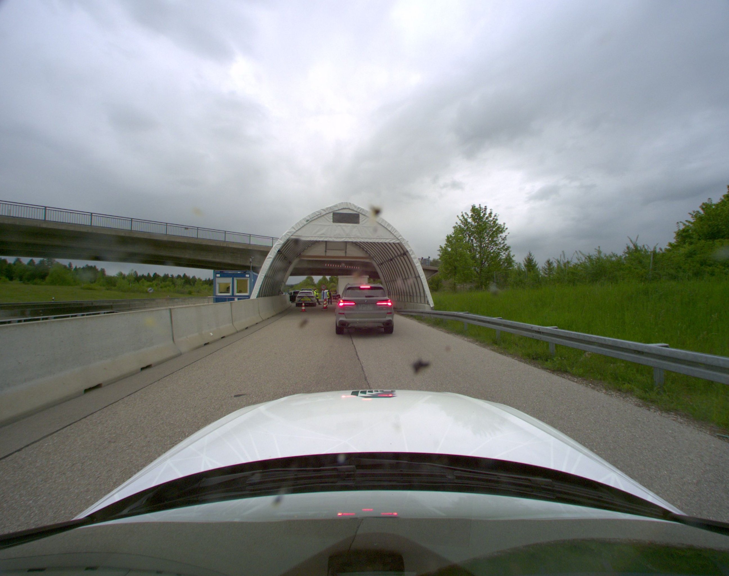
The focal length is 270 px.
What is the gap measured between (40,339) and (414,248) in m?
15.4

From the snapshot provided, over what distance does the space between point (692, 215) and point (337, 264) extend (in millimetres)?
32631

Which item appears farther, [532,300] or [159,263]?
[159,263]

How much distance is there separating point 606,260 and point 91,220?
36718 mm

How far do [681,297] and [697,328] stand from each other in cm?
171

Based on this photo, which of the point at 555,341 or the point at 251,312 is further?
the point at 251,312

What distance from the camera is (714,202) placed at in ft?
48.3

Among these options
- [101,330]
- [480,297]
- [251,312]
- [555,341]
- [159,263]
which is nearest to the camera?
[101,330]

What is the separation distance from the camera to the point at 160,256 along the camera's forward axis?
102 feet

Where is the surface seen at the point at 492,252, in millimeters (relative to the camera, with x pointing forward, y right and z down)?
(30515, 13763, -3749)

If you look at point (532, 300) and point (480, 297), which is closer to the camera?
point (532, 300)

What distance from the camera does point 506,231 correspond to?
31.2 metres

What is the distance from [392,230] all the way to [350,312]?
9295mm

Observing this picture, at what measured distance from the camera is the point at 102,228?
25094 millimetres

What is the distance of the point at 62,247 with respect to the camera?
87.2 feet

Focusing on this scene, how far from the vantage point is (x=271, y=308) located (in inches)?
644

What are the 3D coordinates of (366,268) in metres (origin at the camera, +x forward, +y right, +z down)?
(42.28, -0.48, -2.76)

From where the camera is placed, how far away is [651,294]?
7.56 m

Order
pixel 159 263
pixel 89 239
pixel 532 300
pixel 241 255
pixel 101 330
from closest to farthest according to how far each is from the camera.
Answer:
pixel 101 330, pixel 532 300, pixel 89 239, pixel 241 255, pixel 159 263

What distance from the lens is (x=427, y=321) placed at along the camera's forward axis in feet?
41.8

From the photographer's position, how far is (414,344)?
7711 mm

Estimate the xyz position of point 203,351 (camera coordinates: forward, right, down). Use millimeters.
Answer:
(6927, -4229, 1622)

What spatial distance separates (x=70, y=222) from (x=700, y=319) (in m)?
35.6
